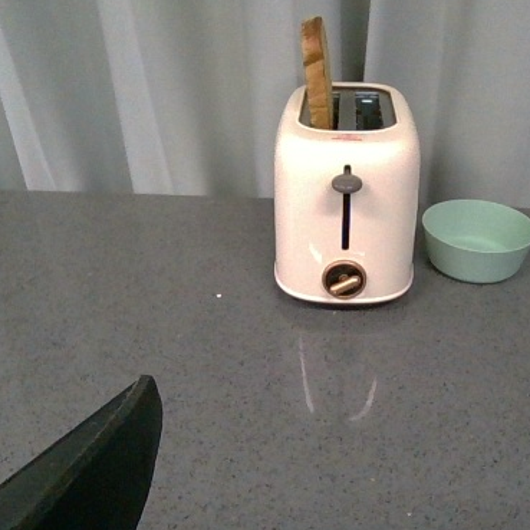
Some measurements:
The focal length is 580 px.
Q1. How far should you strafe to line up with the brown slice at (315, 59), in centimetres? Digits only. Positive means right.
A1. -2.3

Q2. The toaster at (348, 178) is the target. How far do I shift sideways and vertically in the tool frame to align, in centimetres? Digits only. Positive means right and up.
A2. (0.4, -8.9)

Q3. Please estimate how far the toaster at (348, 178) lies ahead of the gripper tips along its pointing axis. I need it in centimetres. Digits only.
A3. 35.6

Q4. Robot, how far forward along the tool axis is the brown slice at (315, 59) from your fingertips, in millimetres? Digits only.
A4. 447

